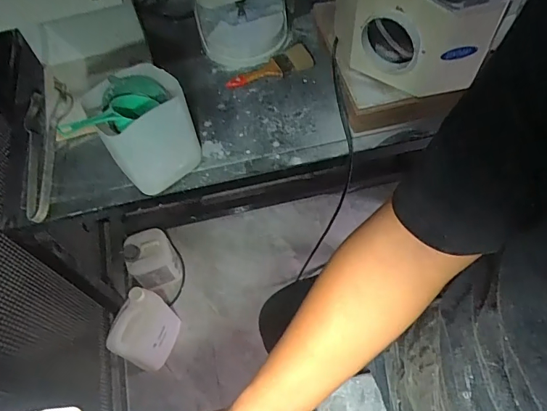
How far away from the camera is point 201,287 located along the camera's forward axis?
1.452 m

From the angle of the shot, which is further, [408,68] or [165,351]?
[165,351]

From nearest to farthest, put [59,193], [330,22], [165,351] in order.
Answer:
[59,193]
[330,22]
[165,351]

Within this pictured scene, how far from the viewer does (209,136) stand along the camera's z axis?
859 mm

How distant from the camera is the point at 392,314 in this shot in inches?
15.47

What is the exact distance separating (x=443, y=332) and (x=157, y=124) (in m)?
0.531

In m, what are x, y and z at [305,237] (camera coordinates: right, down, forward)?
(0.120, 0.120, 1.573)

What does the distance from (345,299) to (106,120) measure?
1.612 feet

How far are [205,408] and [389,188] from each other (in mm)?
933

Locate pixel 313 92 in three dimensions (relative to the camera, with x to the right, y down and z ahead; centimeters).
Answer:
(8.6, -24.2, 91.0)

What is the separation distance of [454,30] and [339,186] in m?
0.782

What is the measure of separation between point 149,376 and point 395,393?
1.007m

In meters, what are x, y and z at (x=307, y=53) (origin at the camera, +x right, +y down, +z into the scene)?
(0.075, -0.340, 0.949)

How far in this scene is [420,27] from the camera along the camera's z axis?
2.214ft

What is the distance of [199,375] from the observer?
4.415ft

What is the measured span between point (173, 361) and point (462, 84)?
1.133 meters

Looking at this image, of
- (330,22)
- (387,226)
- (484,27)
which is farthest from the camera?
(330,22)

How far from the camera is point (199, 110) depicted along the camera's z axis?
884 millimetres

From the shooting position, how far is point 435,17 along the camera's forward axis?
2.133ft

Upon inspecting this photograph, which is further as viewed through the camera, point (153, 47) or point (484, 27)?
point (153, 47)

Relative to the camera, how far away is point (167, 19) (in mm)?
974

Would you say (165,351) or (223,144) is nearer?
(223,144)

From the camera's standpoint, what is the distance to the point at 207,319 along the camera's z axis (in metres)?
1.434
